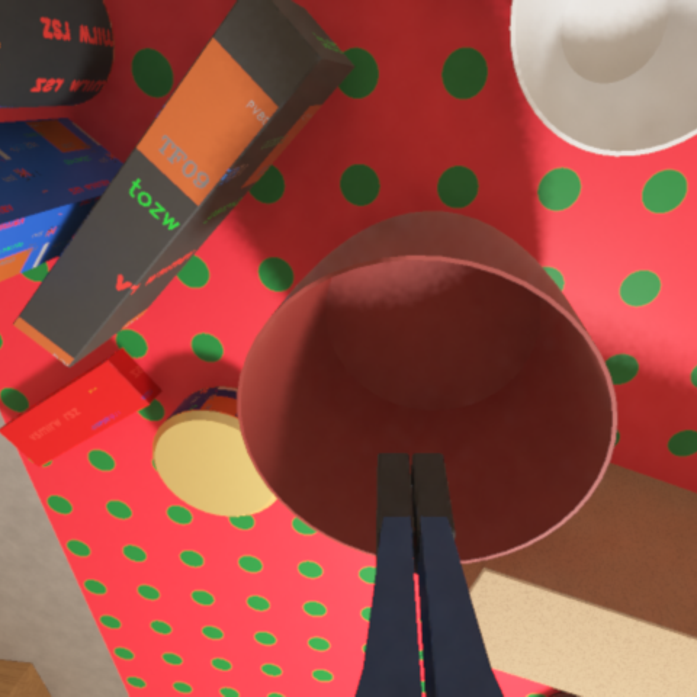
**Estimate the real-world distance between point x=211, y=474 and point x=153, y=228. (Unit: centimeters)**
About 16.5 cm

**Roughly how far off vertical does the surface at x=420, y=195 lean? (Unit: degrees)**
About 90°

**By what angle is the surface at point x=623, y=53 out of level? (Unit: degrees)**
About 0°

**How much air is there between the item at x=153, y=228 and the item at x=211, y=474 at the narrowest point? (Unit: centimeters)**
About 5.7 cm

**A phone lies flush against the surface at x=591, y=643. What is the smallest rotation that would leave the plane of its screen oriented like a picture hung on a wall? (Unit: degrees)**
About 90°

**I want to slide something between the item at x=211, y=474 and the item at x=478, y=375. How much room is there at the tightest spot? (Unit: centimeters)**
About 5.2 cm

